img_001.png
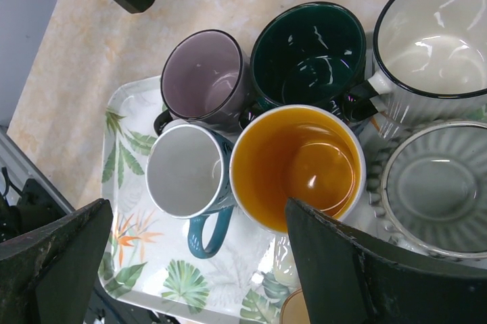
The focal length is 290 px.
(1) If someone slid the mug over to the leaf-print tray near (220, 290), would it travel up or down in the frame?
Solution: Down.
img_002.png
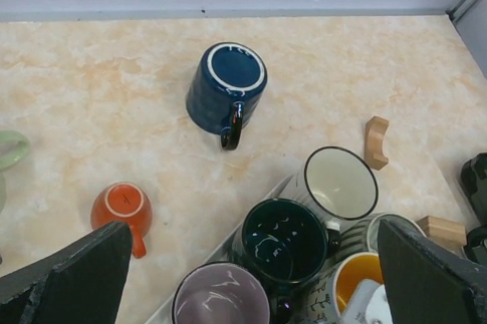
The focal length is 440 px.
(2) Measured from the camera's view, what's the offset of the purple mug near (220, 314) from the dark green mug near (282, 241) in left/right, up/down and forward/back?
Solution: Left: 66 mm, down: 70 mm, back: 36 mm.
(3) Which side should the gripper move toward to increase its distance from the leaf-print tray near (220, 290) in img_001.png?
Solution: Left.
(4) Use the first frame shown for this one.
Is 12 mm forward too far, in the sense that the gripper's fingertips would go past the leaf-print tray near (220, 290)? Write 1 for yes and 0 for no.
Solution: 0
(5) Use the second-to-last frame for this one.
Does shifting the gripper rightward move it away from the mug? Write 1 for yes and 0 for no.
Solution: 1
